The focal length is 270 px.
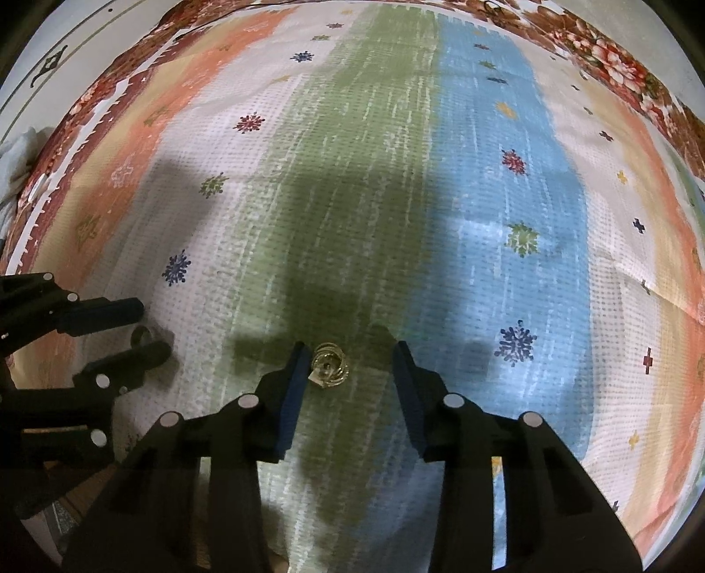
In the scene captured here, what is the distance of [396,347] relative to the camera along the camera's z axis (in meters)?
0.110

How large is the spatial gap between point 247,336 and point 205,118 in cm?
18.9

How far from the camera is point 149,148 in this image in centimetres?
16.8

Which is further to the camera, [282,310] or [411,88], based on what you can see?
[411,88]

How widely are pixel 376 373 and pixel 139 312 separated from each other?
0.138 m

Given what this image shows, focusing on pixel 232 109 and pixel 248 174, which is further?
pixel 232 109

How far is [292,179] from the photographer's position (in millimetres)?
147

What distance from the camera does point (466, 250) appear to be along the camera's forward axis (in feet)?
0.427

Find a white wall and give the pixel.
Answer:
[39,57]

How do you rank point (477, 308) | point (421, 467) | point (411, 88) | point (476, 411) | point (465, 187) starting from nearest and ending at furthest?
1. point (476, 411)
2. point (421, 467)
3. point (477, 308)
4. point (465, 187)
5. point (411, 88)

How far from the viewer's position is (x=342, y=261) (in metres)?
0.132

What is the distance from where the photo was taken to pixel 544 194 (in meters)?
0.138

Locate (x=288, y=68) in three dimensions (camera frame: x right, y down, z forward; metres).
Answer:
(-0.060, -0.203, 0.188)

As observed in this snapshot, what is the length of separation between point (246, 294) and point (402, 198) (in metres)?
0.096

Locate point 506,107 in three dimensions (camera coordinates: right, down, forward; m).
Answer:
(0.131, -0.151, 0.165)

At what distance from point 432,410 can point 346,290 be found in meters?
0.070

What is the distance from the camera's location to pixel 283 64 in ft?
0.632

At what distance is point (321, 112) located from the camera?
0.165 m
